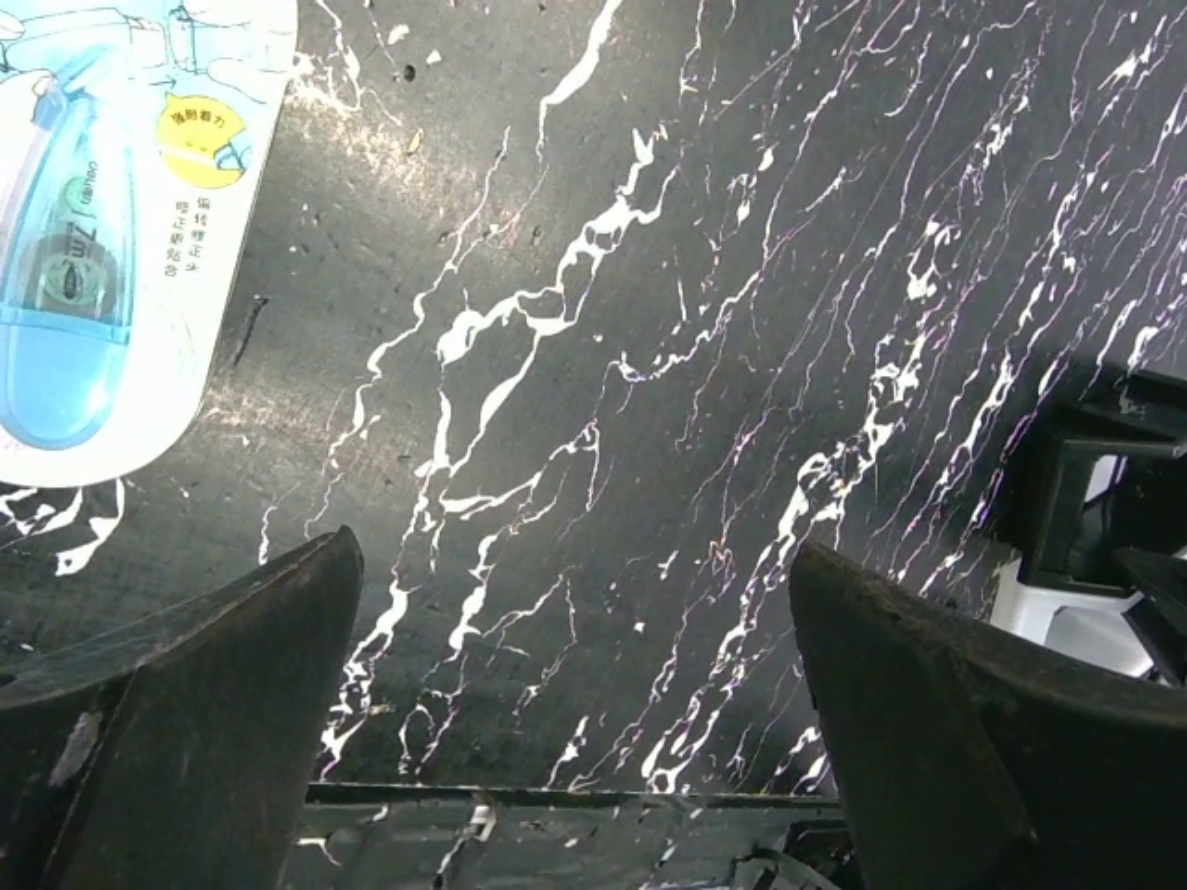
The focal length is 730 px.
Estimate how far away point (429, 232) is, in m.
0.232
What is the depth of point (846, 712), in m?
0.114
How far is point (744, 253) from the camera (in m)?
0.305
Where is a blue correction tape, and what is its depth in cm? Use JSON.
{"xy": [67, 269], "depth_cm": 17.5}
